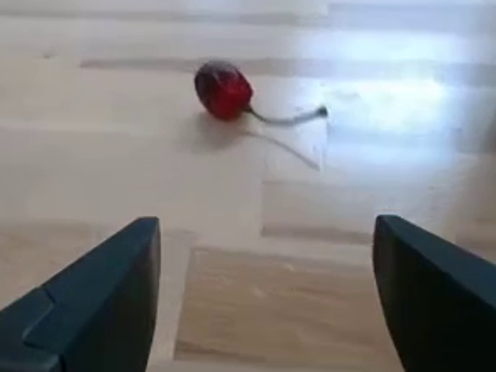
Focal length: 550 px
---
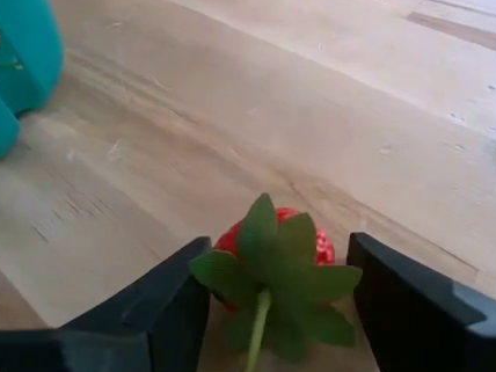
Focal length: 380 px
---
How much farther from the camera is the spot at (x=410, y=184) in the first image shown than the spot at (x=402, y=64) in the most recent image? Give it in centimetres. 5.3
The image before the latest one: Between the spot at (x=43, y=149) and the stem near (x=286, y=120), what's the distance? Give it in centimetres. 9.7
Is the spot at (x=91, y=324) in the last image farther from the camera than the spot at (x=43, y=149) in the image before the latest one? no
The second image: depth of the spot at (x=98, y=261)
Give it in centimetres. 11.8
